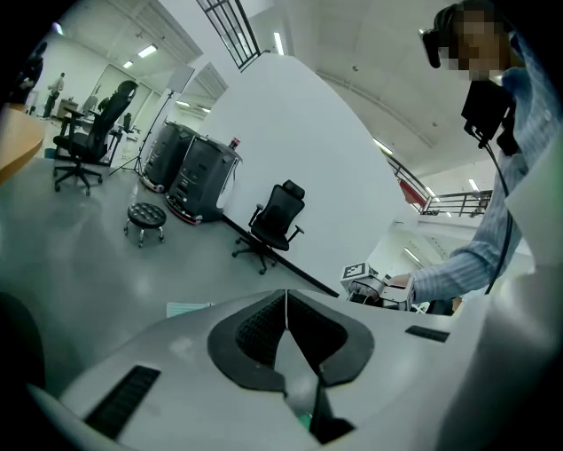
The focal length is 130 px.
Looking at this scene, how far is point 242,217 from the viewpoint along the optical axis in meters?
2.113

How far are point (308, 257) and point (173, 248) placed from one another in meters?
1.769

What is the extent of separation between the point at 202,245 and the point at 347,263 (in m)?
2.055

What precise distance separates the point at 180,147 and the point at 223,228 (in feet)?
4.609

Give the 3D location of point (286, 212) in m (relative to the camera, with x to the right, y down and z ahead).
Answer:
(0.076, -0.185, 1.910)

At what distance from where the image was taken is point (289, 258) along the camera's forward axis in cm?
208.1

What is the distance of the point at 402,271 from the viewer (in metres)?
4.972

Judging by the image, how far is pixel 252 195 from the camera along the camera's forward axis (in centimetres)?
205.3

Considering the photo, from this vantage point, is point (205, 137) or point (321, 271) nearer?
point (205, 137)

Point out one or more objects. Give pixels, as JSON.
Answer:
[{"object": "stool", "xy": [144, 217]}]

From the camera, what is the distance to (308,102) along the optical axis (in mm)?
1746

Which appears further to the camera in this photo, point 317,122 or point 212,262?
point 317,122

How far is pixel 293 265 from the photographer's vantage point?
2.081 meters

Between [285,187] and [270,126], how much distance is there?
1.089m

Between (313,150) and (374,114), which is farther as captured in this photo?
(374,114)

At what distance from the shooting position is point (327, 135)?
179.0 centimetres

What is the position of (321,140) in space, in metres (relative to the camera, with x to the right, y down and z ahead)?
(0.611, -1.307, 1.814)

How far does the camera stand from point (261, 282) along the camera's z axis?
1.408m
